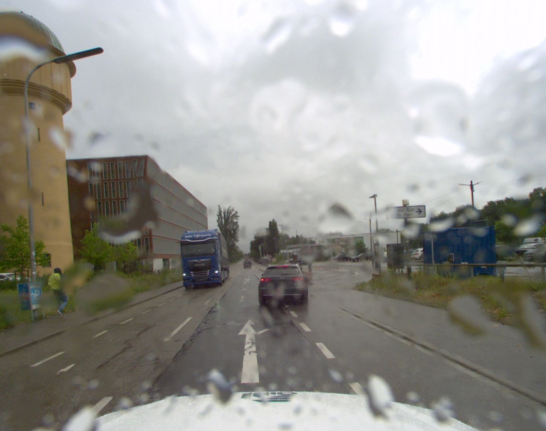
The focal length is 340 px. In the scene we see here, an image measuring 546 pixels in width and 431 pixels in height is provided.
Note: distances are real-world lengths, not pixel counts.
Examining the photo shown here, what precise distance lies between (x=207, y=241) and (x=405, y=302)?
593 inches

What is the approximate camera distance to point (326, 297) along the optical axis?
1308 cm

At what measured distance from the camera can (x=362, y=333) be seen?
6.57 metres

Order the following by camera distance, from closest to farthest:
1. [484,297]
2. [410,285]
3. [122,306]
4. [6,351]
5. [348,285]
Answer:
[6,351], [484,297], [410,285], [122,306], [348,285]

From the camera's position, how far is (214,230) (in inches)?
967

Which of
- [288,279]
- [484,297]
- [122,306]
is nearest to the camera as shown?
[484,297]

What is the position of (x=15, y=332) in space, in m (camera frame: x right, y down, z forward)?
(-7.10, 3.18, 8.91)

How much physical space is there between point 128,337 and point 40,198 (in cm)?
4927

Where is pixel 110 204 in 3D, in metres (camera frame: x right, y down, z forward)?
(-28.91, -1.76, 61.04)

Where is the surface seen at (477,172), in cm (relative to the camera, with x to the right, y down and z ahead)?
(766, -154, 1338)

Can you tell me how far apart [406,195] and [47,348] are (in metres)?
13.5

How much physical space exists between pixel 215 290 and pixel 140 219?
153 ft

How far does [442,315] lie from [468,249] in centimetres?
939

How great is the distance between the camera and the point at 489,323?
21.2ft

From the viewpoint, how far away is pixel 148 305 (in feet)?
46.5

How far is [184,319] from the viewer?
924 cm

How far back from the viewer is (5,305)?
9.66 m

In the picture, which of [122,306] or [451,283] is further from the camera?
[122,306]

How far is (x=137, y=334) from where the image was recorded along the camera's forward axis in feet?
24.5

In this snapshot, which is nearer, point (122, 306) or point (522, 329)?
point (522, 329)

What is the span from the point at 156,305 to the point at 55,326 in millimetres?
4607

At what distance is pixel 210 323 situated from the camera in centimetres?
820

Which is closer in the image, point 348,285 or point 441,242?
point 441,242
